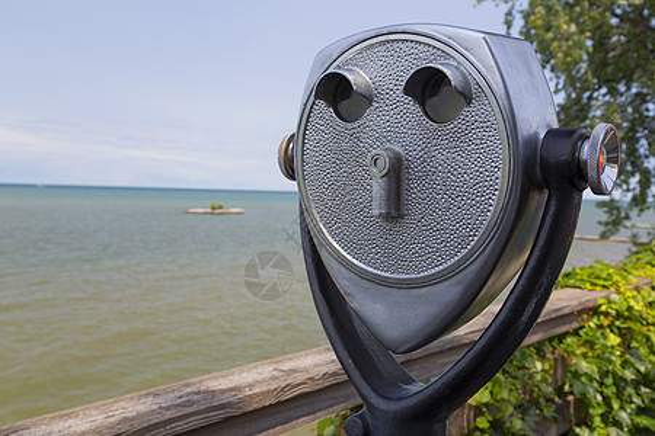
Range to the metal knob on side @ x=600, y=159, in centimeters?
114.8 centimeters
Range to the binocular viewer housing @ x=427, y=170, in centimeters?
119.4 centimeters
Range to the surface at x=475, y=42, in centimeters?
115.3 centimeters
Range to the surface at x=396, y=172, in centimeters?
120.4 centimeters
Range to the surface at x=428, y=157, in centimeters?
119.2 centimeters
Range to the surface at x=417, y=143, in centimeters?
119.8 centimeters
